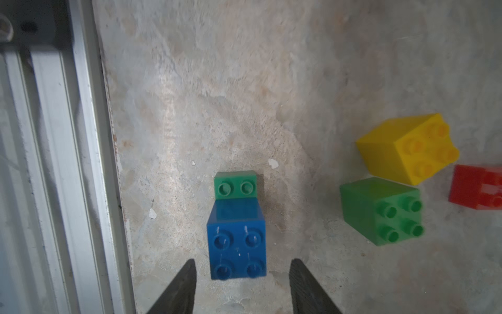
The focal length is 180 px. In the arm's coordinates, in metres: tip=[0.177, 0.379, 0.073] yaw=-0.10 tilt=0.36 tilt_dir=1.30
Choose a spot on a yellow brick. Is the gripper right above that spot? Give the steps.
Yellow brick: pixel (407, 147)
Going straight down, the gripper lands at: (245, 264)
Error right in the image ≈ 0.101 m
Error up in the image ≈ 0.059 m
Image right, in the arm's axes = (cos(yaw), sin(yaw)) = (cos(-0.10), sin(-0.10)) = (0.995, -0.100)
Image up, in the arm's axes = (-sin(yaw), cos(yaw)) = (0.100, 0.995)
Move = error right * image right + error up * image up = 0.101 * (0.995, -0.100) + 0.059 * (0.100, 0.995) = (0.106, 0.049) m
Goal = tip + move = (0.177, 0.379) + (0.106, 0.049) = (0.283, 0.428) m
Length of the move = sqrt(0.106^2 + 0.049^2) = 0.117 m
Lined up (within 0.02 m)? 0.117 >= 0.02, so no
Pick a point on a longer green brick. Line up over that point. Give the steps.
Longer green brick: pixel (235, 185)
Going straight down, the gripper lands at: (245, 264)
Error right in the image ≈ -0.005 m
Error up in the image ≈ 0.033 m
Image right, in the arm's axes = (cos(yaw), sin(yaw)) = (cos(-0.10), sin(-0.10)) = (0.995, -0.100)
Image up, in the arm's axes = (-sin(yaw), cos(yaw)) = (0.100, 0.995)
Move = error right * image right + error up * image up = -0.005 * (0.995, -0.100) + 0.033 * (0.100, 0.995) = (-0.002, 0.033) m
Goal = tip + move = (0.177, 0.379) + (-0.002, 0.033) = (0.175, 0.412) m
Length of the move = sqrt((-0.002)^2 + 0.033^2) = 0.033 m
Lined up already (within 0.02 m)? 0.033 >= 0.02, so no
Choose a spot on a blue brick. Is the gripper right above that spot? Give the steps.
Blue brick: pixel (237, 245)
Going straight down, the gripper lands at: (245, 264)
Error right in the image ≈ -0.005 m
Error up in the image ≈ 0.010 m
Image right, in the arm's axes = (cos(yaw), sin(yaw)) = (cos(-0.10), sin(-0.10)) = (0.995, -0.100)
Image up, in the arm's axes = (-sin(yaw), cos(yaw)) = (0.100, 0.995)
Move = error right * image right + error up * image up = -0.005 * (0.995, -0.100) + 0.010 * (0.100, 0.995) = (-0.004, 0.010) m
Goal = tip + move = (0.177, 0.379) + (-0.004, 0.010) = (0.173, 0.389) m
Length of the move = sqrt((-0.004)^2 + 0.010^2) = 0.011 m
Lined up (within 0.02 m)? 0.011 < 0.02, so yes
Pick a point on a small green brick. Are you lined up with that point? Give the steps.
Small green brick: pixel (381, 209)
Going straight down, the gripper lands at: (245, 264)
Error right in the image ≈ 0.089 m
Error up in the image ≈ 0.021 m
Image right, in the arm's axes = (cos(yaw), sin(yaw)) = (cos(-0.10), sin(-0.10)) = (0.995, -0.100)
Image up, in the arm's axes = (-sin(yaw), cos(yaw)) = (0.100, 0.995)
Move = error right * image right + error up * image up = 0.089 * (0.995, -0.100) + 0.021 * (0.100, 0.995) = (0.091, 0.012) m
Goal = tip + move = (0.177, 0.379) + (0.091, 0.012) = (0.268, 0.391) m
Length of the move = sqrt(0.091^2 + 0.012^2) = 0.092 m
Lined up (within 0.02 m)? 0.092 >= 0.02, so no
